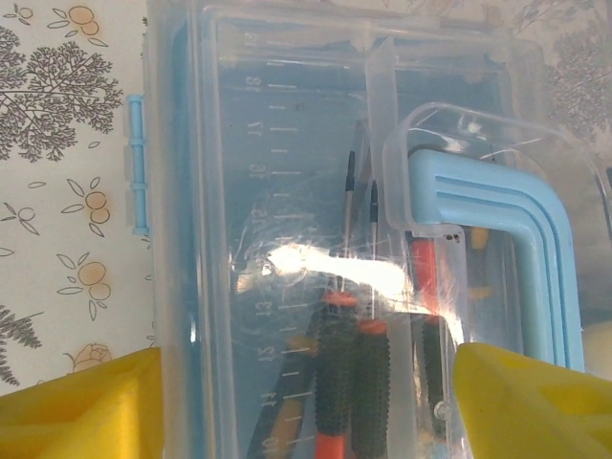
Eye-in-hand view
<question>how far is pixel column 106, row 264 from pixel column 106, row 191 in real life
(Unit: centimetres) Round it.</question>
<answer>Approx. 4 centimetres.</answer>
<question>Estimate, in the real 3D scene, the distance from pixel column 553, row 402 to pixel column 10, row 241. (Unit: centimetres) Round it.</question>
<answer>Approx. 22 centimetres.</answer>
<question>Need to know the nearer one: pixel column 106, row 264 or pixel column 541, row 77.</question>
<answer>Pixel column 106, row 264.</answer>
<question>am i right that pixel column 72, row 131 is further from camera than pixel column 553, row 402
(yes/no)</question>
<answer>Yes.</answer>
